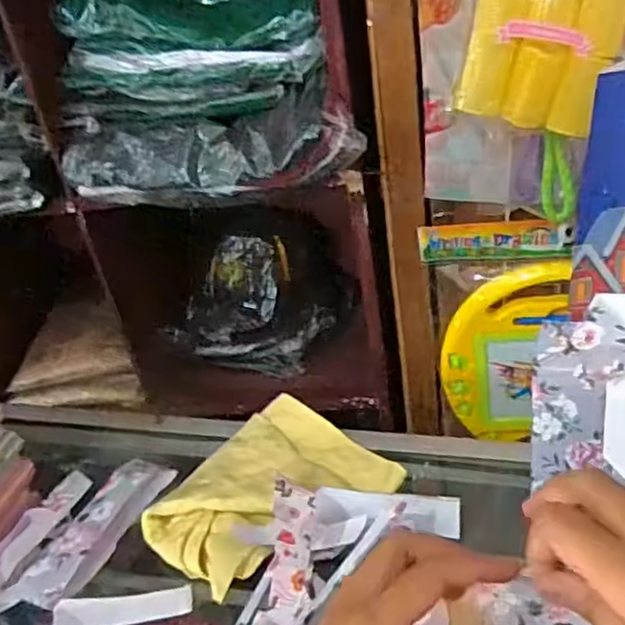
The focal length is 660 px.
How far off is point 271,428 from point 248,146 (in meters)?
0.294

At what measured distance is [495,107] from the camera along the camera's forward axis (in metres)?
0.572

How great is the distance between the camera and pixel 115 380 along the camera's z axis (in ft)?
3.325

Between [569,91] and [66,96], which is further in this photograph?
[66,96]

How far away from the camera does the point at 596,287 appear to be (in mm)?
580

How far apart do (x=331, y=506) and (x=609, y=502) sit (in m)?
0.291

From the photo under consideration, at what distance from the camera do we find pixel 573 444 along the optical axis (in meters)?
0.470

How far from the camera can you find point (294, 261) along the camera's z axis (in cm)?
100.1

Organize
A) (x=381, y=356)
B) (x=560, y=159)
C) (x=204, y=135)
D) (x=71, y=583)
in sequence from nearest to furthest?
1. (x=71, y=583)
2. (x=560, y=159)
3. (x=204, y=135)
4. (x=381, y=356)

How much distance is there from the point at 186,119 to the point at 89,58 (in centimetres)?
13.7

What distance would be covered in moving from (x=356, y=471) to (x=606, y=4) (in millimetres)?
434

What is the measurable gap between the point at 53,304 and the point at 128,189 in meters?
0.329

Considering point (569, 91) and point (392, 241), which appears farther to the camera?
point (392, 241)

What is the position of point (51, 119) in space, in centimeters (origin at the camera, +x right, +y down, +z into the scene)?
(-29.1, -21.5, 77.4)

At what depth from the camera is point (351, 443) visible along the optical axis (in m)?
0.614

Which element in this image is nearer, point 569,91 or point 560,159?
point 569,91

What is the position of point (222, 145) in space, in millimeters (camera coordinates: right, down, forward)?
(-94, -176, 717)

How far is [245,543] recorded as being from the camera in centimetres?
51.0

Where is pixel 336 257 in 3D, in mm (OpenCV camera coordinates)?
(39, -85, 1039)

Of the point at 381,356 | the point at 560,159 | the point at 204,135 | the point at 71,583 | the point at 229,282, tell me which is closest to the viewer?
the point at 71,583

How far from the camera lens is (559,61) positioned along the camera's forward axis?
53.4 cm

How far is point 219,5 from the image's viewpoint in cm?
76.1

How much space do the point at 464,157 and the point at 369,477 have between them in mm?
347
